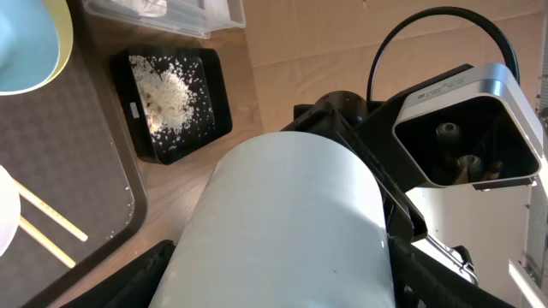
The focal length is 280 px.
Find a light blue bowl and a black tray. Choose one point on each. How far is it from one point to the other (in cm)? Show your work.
Light blue bowl: at (29, 38), depth ≈ 27.8 cm
Black tray: at (177, 148), depth ≈ 52.4 cm
Offset across the image ≈ 12.3 cm
Depth offset = 52.4 − 27.8 = 24.6 cm
Distance = √(offset across the image² + depth offset²) = √(12.3² + 24.6²) = 27.5 cm
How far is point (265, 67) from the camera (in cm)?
88.8
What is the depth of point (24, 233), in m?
0.283
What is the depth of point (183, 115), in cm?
54.5
